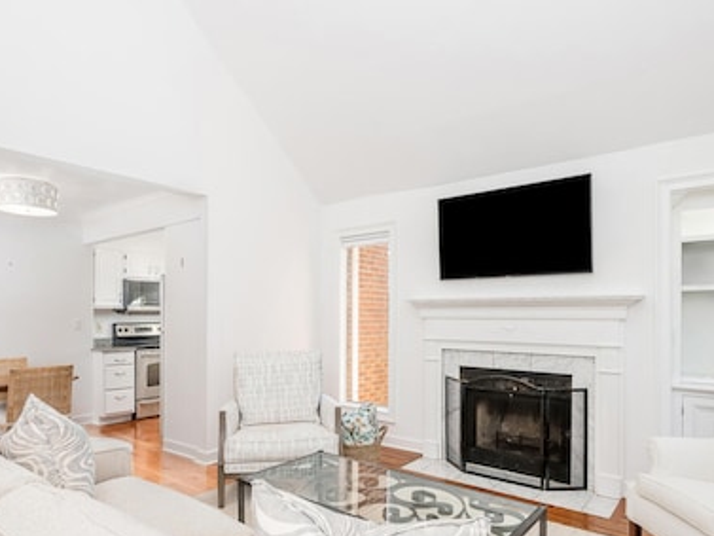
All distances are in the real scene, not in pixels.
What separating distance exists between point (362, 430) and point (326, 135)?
245cm

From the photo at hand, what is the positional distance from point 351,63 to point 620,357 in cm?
274

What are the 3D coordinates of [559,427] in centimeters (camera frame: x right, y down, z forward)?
(147, 117, 352)

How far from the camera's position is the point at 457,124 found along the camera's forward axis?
3742 millimetres

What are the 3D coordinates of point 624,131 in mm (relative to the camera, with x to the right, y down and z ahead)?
(1741, -871, 3350)

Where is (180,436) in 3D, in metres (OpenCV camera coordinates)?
(-1.53, 1.47, 4.17)

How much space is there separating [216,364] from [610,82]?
11.2 ft

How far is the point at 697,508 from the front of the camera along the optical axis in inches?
75.1

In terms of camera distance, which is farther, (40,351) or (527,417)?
(40,351)

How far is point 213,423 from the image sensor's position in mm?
3946

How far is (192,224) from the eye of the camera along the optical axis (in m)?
4.27

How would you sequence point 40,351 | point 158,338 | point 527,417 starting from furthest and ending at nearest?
point 158,338 > point 40,351 > point 527,417

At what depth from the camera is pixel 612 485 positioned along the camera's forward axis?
3.24m

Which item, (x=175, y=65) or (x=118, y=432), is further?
(x=118, y=432)

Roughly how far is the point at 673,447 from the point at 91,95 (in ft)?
12.9

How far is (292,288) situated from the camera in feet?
15.5

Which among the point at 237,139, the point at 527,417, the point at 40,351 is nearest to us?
the point at 527,417

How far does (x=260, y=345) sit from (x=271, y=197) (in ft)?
4.44

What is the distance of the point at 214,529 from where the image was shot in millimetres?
1678

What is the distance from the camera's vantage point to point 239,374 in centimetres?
357

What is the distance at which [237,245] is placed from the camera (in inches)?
169

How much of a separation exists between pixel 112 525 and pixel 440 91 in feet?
11.0

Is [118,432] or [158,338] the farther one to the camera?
[158,338]
